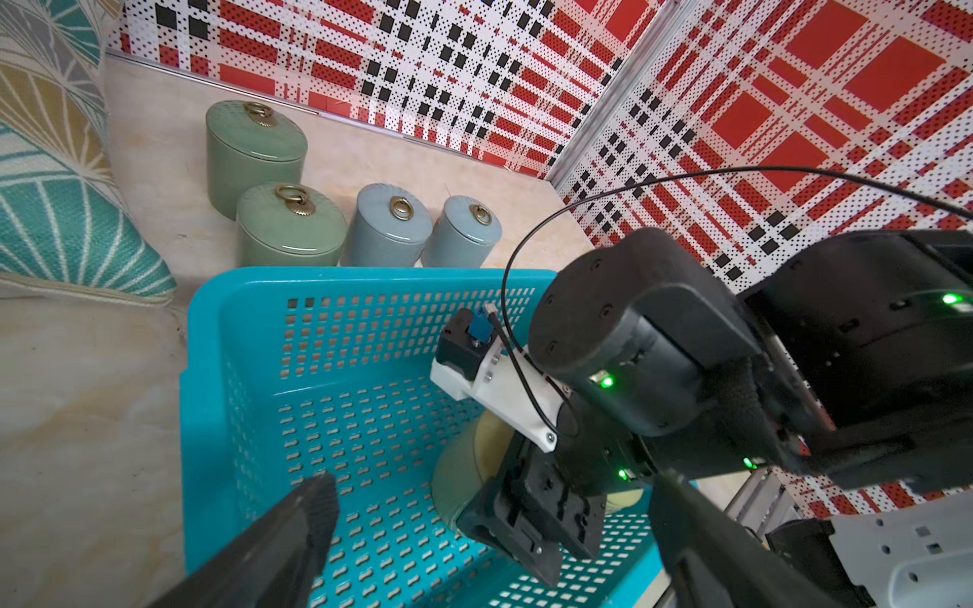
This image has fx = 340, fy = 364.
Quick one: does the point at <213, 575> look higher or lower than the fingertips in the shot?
In the shot, the point at <213, 575> appears lower than the fingertips.
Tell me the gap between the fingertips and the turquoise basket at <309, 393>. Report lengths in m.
Distance from the fingertips to the turquoise basket: 0.252 metres.
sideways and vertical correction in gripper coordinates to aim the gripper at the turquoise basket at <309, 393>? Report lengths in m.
In the gripper's frame, pointing the fingers straight at the turquoise basket at <309, 393> calls for a shift of 0.155 metres to the left and 0.111 metres down.
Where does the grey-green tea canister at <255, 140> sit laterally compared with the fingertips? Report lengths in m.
Laterally, the grey-green tea canister at <255, 140> lies away from the gripper tips by 0.214 metres to the left.
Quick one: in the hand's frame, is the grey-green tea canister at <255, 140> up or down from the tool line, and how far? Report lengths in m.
On the wrist cam picture, the grey-green tea canister at <255, 140> is away from where the fingers aim, vertically, by 0.069 metres up.
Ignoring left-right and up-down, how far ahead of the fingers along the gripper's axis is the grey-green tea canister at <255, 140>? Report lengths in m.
Along the gripper's pointing direction, the grey-green tea canister at <255, 140> lies ahead of the fingertips by 0.275 metres.
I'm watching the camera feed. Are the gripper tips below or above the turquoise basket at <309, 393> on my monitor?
In the photo, the gripper tips are below the turquoise basket at <309, 393>.
